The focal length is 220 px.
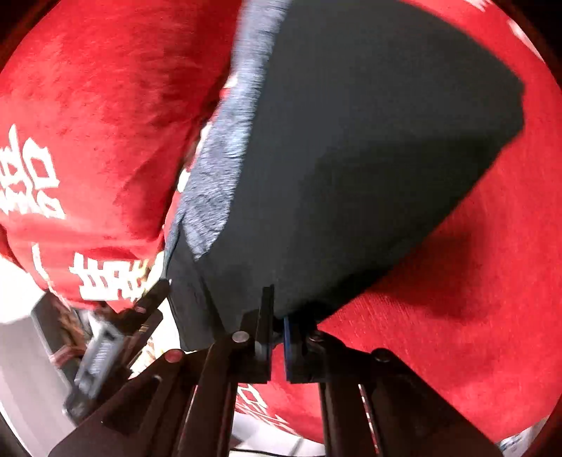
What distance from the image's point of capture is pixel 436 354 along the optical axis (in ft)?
0.30

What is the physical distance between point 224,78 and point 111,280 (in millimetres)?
649

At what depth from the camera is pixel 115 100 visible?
13.5 cm

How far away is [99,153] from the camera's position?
0.591 feet

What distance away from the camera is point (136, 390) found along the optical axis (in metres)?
0.04

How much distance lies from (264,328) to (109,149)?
0.26 m

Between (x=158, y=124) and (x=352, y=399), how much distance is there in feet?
0.90

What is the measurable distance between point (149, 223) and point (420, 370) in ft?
1.48

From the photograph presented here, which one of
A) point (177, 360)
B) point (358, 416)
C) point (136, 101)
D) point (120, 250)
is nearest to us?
point (358, 416)

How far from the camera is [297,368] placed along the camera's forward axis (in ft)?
0.21

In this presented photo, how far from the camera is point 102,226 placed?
307mm

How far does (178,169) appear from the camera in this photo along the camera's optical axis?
0.962 ft

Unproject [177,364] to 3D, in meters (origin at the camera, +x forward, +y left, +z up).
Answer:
(0.059, 0.034, -0.042)

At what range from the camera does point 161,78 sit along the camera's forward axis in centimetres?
14.2

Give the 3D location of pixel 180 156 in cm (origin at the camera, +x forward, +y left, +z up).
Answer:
(27.0, 13.7, 11.6)

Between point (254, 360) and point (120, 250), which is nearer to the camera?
point (254, 360)

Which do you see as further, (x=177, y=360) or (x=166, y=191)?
(x=166, y=191)
